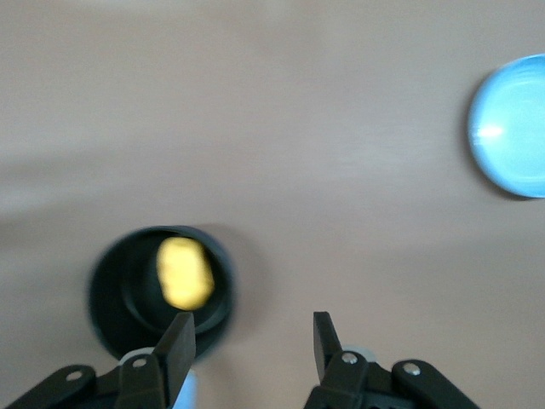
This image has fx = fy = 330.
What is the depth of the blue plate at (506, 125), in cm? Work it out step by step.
Actual size ≈ 17.5 cm
Opposite edges: (506, 65), (506, 189)
Size in the image = 189 − 65 = 124 px
Distance = focal length × actual size ÷ size in the image = 330 × 17.5 ÷ 124 = 46.6 cm
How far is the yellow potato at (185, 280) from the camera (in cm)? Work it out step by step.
Actual size ≈ 9.7 cm
Opposite edges: (175, 237), (193, 310)
Size in the image = √((193 − 175)² + (310 − 237)²) = 75 px
Distance = focal length × actual size ÷ size in the image = 330 × 9.7 ÷ 75 = 42.7 cm
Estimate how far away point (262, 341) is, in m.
0.454
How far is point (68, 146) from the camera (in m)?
0.443
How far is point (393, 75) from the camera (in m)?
0.461
